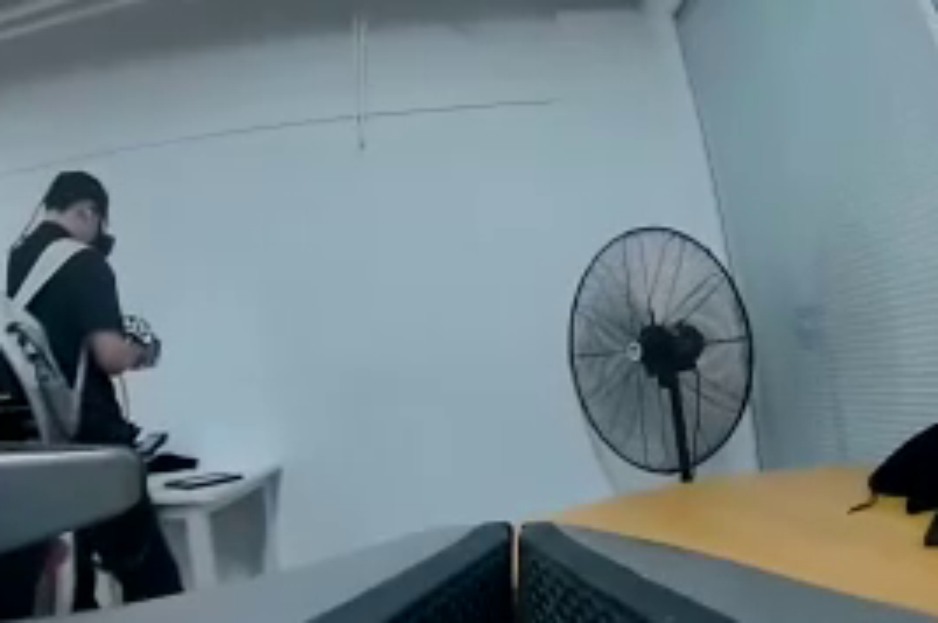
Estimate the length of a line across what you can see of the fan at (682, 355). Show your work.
Actual size ≈ 55.2 cm
Edge pixels: (572, 355), (750, 355)
Apparent size = 750 - 572 = 178 px
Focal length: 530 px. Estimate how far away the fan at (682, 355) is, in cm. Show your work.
Distance from the camera = focal length × actual size / apparent size = 530 × 55.2 / 178 = 164.4 cm
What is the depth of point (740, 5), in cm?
153.2
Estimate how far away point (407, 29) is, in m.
2.194
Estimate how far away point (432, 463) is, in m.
1.844
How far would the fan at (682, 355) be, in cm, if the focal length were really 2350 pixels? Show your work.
Distance from the camera = focal length × actual size / apparent size = 2350 × 55.2 / 178 = 728.8 cm
